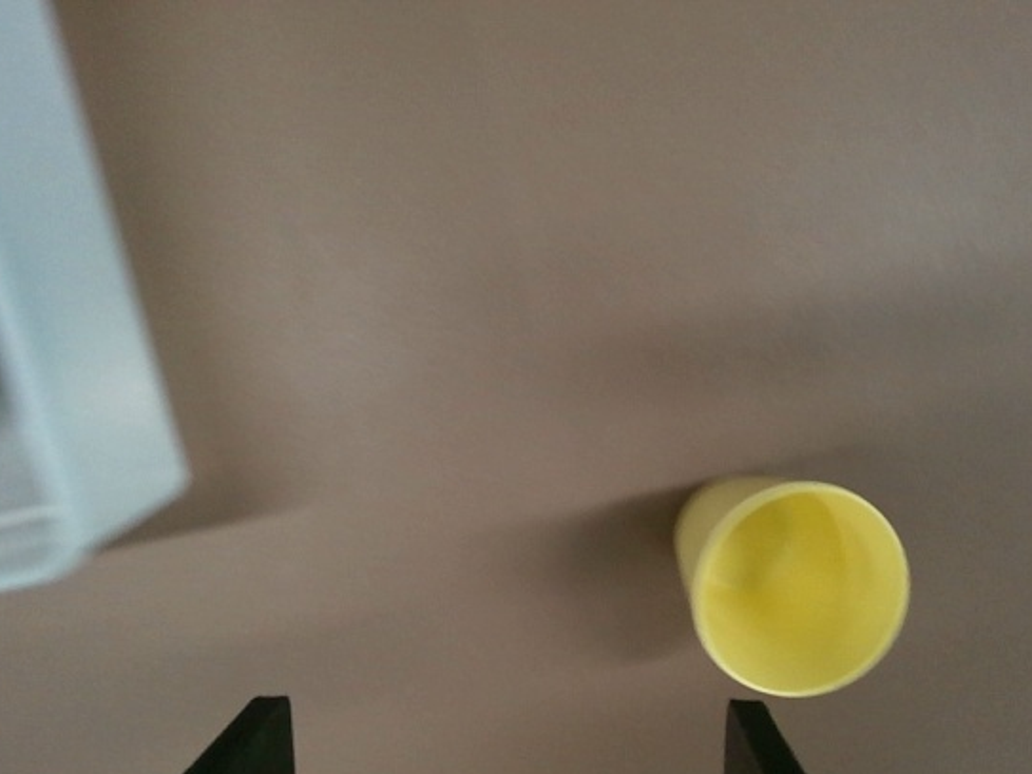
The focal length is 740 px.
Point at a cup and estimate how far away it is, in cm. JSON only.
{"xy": [791, 565], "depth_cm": 32.9}
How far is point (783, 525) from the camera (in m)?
0.330
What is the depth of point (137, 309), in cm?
31.5
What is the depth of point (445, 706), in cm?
34.5
